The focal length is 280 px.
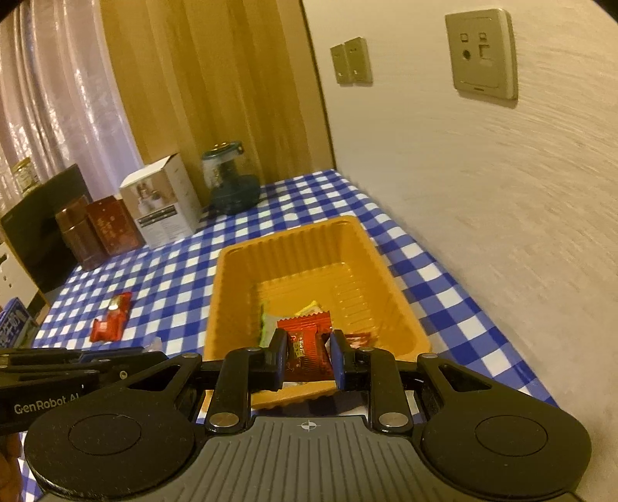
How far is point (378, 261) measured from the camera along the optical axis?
334 millimetres

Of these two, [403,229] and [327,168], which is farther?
[327,168]

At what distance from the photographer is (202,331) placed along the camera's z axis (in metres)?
0.395

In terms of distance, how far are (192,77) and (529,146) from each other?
28.03 inches

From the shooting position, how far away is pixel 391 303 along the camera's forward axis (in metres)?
0.289

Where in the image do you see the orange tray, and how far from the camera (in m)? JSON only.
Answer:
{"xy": [228, 294], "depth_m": 0.372}

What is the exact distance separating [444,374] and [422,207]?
14.75 inches

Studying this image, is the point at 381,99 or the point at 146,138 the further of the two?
the point at 146,138

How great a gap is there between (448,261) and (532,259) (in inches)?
6.49

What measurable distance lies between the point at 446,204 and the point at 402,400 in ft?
1.109

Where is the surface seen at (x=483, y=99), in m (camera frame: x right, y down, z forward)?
(0.167, -0.159, 0.201)

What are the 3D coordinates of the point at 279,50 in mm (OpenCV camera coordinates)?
(-70, -545, 571)

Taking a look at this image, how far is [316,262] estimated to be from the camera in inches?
17.62

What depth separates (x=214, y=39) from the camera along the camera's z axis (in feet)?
1.691

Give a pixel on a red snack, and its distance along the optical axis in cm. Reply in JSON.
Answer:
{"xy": [307, 344], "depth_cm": 13.5}

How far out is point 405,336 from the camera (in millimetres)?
257

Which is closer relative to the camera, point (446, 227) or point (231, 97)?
point (446, 227)

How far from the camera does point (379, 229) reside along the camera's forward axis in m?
0.499

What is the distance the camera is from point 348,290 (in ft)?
1.305
